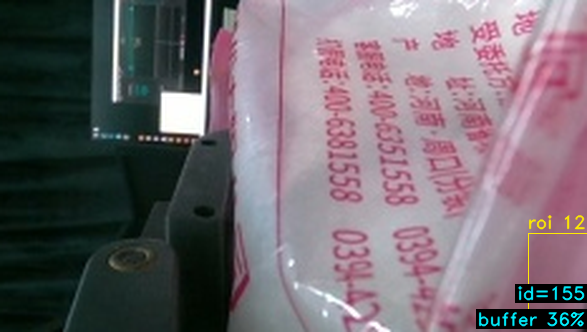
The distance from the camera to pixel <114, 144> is 1.92 m.
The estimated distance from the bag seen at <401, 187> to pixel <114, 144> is 1.95 m.
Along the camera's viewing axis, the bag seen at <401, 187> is 0.08 m out.
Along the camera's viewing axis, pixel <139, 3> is 1.81 m out.
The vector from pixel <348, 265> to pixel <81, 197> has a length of 2.24 m.
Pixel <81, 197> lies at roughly 2.13 m from the camera.
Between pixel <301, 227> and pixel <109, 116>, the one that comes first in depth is pixel <301, 227>.
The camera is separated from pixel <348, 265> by 0.07 m.
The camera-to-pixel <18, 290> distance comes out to 2.20 m.
